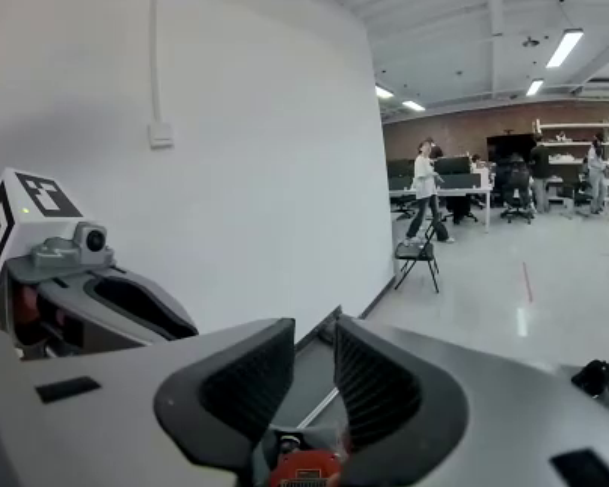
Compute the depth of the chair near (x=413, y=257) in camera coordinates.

2.19 m

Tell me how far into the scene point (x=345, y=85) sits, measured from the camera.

1.52 m

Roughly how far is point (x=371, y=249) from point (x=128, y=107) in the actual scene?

1.95 m

